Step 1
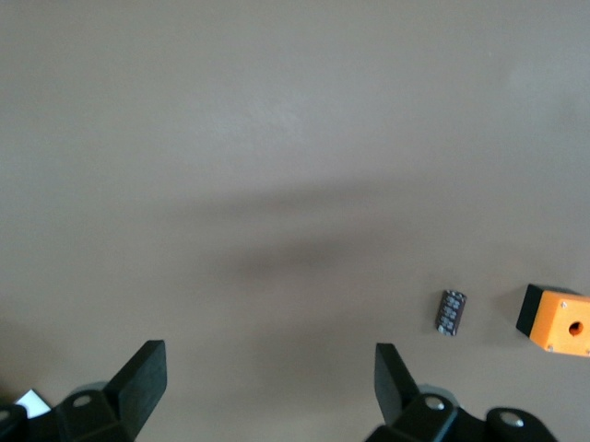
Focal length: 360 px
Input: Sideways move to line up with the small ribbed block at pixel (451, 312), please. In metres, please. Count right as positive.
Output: 0.241
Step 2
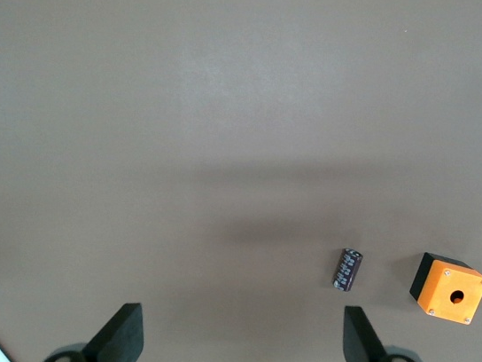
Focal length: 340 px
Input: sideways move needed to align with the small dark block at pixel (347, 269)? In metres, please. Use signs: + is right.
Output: 0.138
